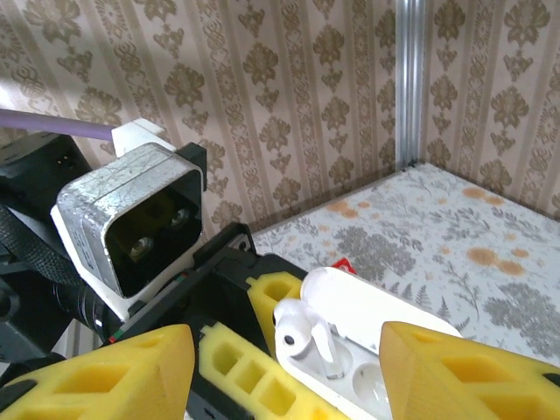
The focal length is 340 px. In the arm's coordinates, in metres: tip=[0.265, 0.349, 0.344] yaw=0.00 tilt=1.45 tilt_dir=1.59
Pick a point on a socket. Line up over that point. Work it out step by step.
Socket: at (344, 358)
Spot straight below the gripper: (304, 406)
Error right in the picture ≈ 0.015 m
Error up in the picture ≈ 0.011 m
Picture right, in the arm's axes = (cos(yaw), sin(yaw)) = (cos(0.00), sin(0.00)) = (1.000, 0.000)
Picture up, in the arm's axes = (-sin(yaw), cos(yaw)) = (0.000, 1.000)
Move = error right × picture right + error up × picture up = 0.015 × (1.000, 0.000) + 0.011 × (0.000, 1.000) = (0.015, 0.011) m
New position = tip + move = (0.265, 0.349) + (0.015, 0.011) = (0.280, 0.360) m
Length of the move = √(0.015² + 0.011²) = 0.019 m
Lined up before the move (within 0.02 m)? 0.019 < 0.02, so yes
